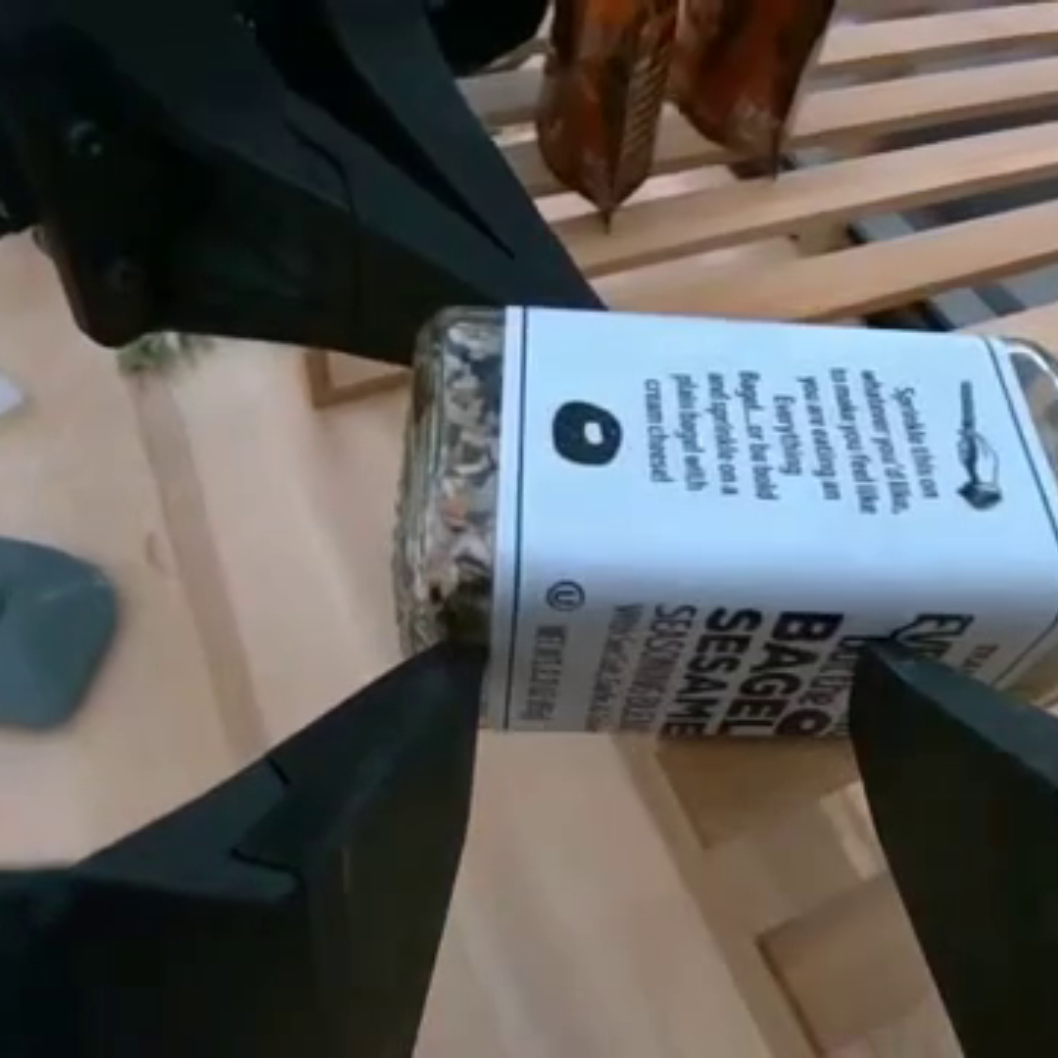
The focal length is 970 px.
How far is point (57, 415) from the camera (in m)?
0.361
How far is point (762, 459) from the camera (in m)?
0.107
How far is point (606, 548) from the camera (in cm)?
9.9
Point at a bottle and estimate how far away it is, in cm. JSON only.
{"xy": [718, 498], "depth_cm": 10.4}
